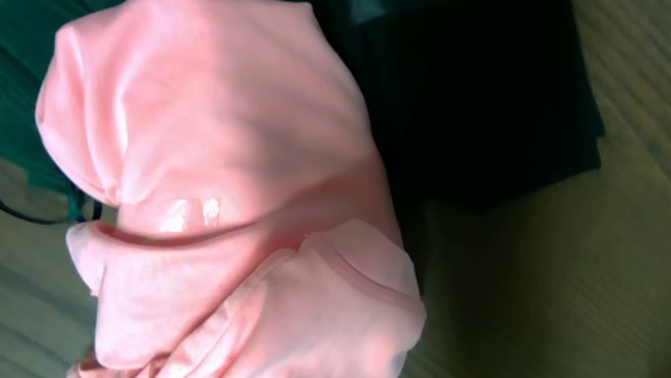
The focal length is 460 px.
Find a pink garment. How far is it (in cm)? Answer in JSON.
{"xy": [249, 277], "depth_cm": 16.6}
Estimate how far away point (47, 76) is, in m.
0.16
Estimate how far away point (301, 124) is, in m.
0.18
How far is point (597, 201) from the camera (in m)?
0.27
